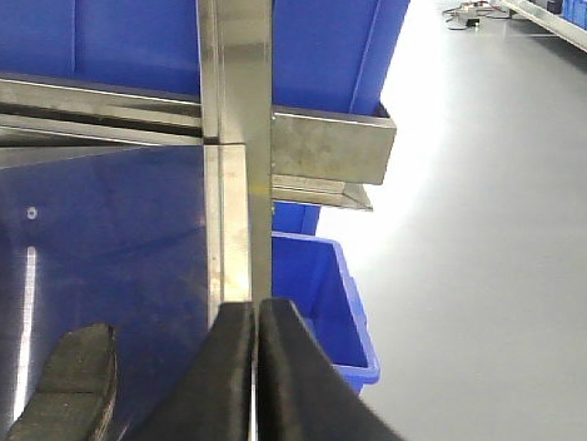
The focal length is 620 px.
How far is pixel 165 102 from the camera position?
59.0 centimetres

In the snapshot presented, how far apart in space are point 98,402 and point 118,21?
1.340 ft

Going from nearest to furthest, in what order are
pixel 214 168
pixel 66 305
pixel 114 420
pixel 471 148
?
pixel 114 420, pixel 66 305, pixel 214 168, pixel 471 148

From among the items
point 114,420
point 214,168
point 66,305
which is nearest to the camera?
point 114,420

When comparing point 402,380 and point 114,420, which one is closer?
point 114,420

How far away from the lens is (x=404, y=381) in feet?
4.66

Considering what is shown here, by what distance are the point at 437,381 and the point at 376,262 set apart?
432mm

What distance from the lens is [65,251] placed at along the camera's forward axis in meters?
0.43

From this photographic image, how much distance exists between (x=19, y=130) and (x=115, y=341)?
11.74 inches

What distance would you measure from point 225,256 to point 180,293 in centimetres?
6.2

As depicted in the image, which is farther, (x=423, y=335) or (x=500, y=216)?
(x=500, y=216)

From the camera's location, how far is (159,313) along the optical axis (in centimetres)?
37.6

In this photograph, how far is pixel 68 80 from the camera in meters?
0.58

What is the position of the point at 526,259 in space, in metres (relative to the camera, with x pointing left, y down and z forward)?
(-0.666, 0.112, 1.825)

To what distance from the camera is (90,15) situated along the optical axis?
22.99 inches

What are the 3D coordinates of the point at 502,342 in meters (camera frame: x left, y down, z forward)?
(-0.503, 0.294, 1.543)

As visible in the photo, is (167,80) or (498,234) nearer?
(167,80)

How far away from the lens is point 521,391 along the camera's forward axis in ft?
4.65

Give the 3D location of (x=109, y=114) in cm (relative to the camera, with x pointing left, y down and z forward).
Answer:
(18.1, -10.4, 59.2)

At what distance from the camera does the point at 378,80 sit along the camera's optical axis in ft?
2.17

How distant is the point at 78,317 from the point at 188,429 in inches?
12.52

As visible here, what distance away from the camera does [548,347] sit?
1536mm

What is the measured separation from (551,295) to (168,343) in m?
1.55
